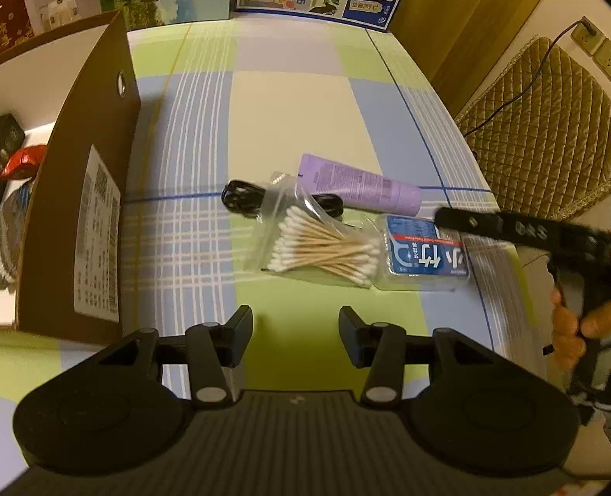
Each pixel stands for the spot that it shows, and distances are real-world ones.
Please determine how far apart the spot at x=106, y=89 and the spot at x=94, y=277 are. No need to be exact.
Approx. 130 mm.

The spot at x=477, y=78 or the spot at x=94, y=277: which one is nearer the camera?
The spot at x=94, y=277.

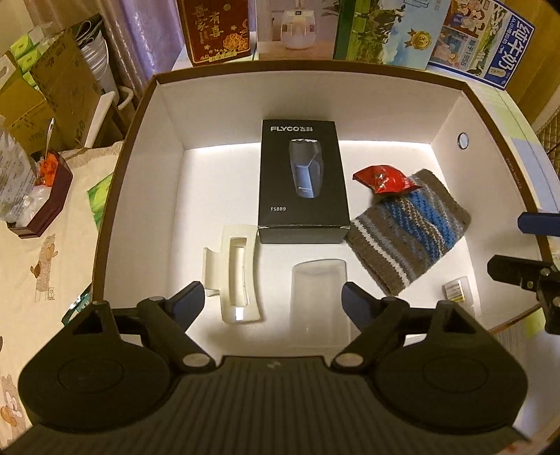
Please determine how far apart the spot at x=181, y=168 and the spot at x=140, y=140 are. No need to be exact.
Approx. 103 mm.

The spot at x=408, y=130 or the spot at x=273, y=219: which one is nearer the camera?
The spot at x=273, y=219.

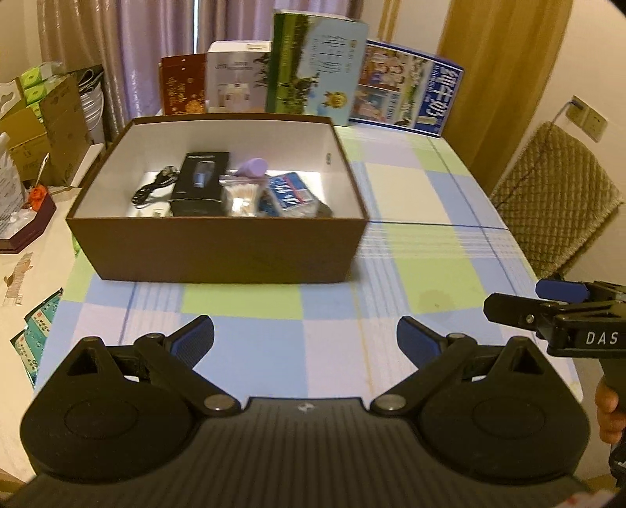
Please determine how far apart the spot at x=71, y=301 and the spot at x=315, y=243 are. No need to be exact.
Approx. 334 mm.

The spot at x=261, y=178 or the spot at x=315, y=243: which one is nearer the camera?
The spot at x=315, y=243.

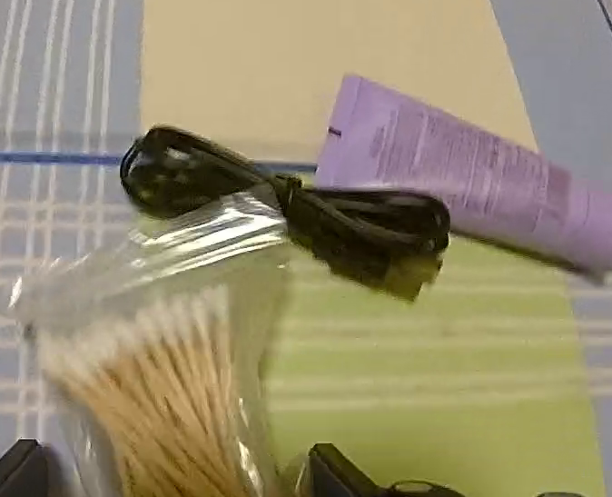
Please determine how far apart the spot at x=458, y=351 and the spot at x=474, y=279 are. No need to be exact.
Approx. 25 mm.

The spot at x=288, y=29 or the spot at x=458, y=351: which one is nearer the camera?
The spot at x=458, y=351.

